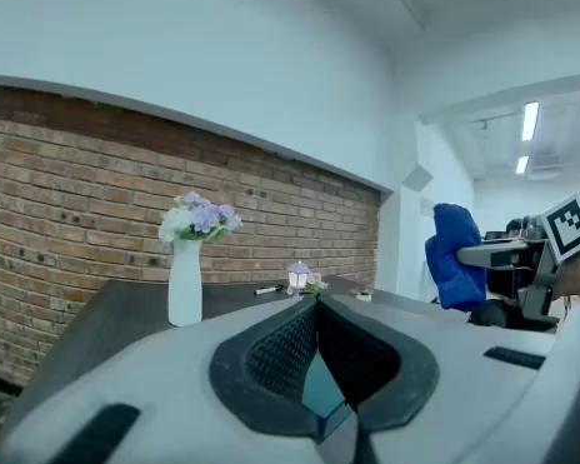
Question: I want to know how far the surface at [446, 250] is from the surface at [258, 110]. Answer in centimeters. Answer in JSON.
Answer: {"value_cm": 86}

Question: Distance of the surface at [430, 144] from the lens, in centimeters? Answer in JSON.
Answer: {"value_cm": 136}

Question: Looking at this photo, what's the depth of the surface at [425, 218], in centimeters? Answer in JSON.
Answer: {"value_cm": 190}

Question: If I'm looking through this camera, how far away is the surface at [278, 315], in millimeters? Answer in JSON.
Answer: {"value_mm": 92}

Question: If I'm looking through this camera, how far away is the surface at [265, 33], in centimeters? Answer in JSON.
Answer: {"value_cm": 68}

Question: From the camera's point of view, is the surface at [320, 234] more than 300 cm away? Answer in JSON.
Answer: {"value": false}

